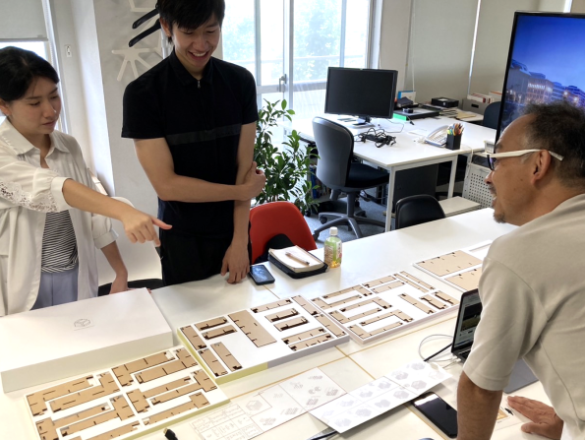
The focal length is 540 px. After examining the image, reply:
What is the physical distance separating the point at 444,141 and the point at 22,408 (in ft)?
11.8

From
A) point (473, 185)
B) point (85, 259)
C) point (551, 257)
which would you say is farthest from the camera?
point (473, 185)

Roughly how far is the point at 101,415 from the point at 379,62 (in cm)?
473

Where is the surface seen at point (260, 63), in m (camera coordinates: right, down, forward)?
(-0.29, -1.40, 4.91)

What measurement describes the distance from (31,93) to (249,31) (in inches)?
133

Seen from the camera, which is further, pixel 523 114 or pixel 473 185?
pixel 473 185

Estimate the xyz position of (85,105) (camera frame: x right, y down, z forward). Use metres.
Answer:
(-1.62, -0.89, 4.28)

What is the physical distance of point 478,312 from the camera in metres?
1.59

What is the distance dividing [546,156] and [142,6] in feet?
10.6

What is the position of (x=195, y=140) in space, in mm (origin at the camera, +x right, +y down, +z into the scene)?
(-325, -265, 1820)

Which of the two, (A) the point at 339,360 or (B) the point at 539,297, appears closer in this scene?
(B) the point at 539,297

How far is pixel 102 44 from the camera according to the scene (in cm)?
356

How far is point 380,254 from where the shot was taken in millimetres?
2249

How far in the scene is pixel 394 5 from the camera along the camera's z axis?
17.2 ft

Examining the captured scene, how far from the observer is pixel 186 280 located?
6.67ft

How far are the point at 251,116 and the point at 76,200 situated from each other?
0.69 metres

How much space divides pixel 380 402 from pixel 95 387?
745 millimetres

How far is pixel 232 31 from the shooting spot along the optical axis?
4.65 metres

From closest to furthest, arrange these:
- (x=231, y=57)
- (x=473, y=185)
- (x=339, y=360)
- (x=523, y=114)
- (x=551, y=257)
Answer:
1. (x=551, y=257)
2. (x=523, y=114)
3. (x=339, y=360)
4. (x=473, y=185)
5. (x=231, y=57)

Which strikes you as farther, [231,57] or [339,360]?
[231,57]

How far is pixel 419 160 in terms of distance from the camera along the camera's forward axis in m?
3.89

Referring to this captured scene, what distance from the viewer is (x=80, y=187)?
1.56 m

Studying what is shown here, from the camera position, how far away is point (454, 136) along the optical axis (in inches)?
159
